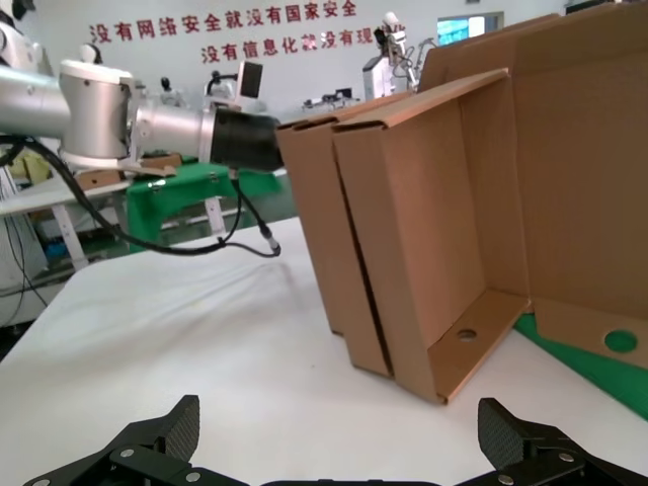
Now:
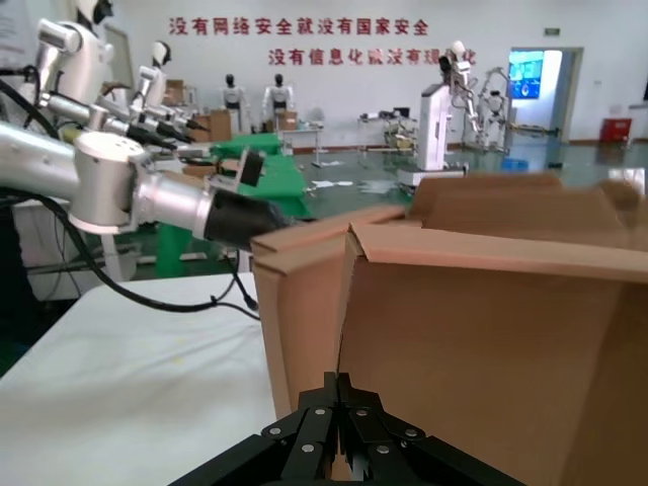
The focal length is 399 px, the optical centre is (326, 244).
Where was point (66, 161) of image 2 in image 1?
[52, 91]
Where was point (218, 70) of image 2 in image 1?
[151, 75]
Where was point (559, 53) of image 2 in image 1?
[482, 19]
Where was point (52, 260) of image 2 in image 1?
[12, 282]
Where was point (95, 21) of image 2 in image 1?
[16, 17]
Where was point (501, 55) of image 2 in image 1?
[430, 26]
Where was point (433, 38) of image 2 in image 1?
[362, 18]
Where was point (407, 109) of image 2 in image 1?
[349, 90]
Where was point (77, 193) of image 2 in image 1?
[68, 127]
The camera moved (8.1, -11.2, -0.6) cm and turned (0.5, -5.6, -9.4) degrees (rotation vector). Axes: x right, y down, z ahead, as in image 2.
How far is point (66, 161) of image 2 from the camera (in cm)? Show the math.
Same point in image 1: (52, 91)
Lens distortion: small
With the camera's turn undone = (52, 91) rotated by (-0.5, 5.6, 9.4) degrees = (133, 66)
Disparity in y = 66 - 161 = -95 px
Pixels from centre = 66 - 244 = -178 px
Depth = (focal length * move down - pixels from centre * move ahead) / disparity = (399 * (-11.2) - (-178) * (-0.6)) / (-95) = (-4468.8 - 106.8) / (-95) = -4575.6 / (-95) = 48.2 cm
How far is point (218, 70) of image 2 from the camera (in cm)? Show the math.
Same point in image 1: (151, 75)
Lens distortion: small
With the camera's turn undone = (151, 75) rotated by (-0.5, 5.6, 9.4) degrees = (224, 62)
Disparity in y = 62 - 70 = -8 px, too small to triangulate
Depth: about 564.8 cm
